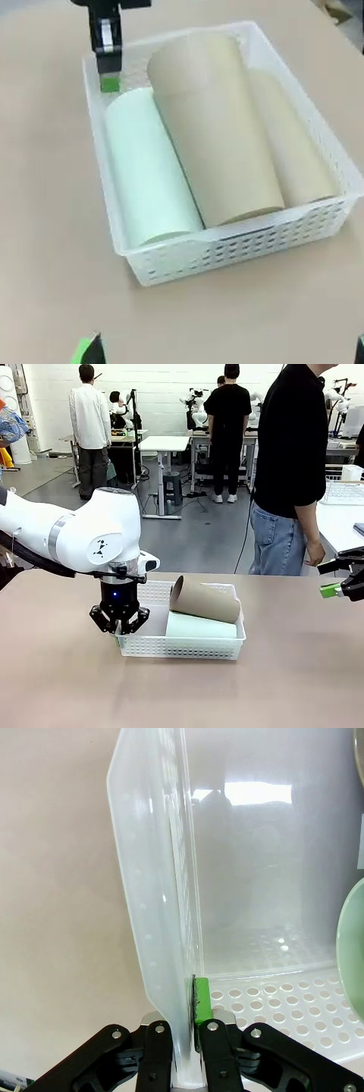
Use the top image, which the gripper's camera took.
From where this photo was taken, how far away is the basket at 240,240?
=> 14.2 in
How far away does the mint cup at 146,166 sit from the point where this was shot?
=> 15.1 in
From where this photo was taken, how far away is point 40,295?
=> 15.7 in
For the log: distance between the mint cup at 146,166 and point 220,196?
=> 3.1 in
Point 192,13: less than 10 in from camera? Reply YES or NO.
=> NO
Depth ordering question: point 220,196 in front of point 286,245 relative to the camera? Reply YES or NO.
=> YES
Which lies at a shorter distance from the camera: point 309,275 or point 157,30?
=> point 309,275
